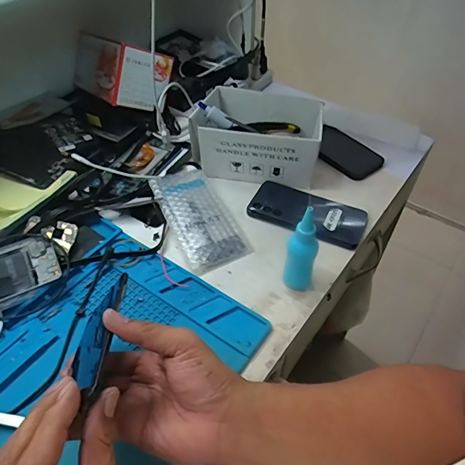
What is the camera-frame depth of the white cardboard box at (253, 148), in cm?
62.5
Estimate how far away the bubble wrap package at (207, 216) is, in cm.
56.5
